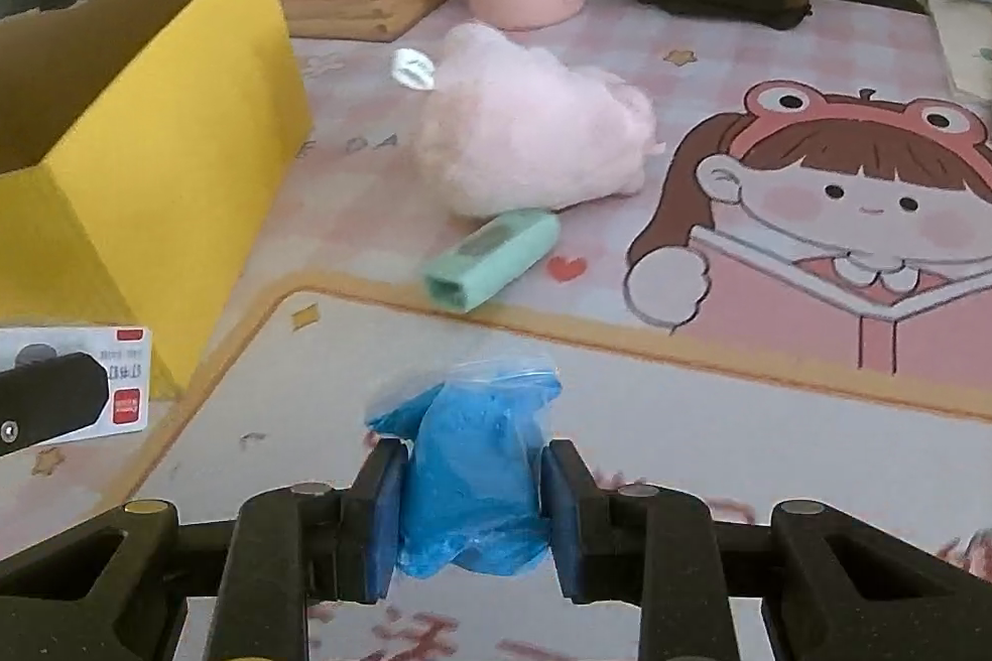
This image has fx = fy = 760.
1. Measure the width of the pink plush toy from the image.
around 9.9 cm
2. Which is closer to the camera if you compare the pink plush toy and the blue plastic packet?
the blue plastic packet
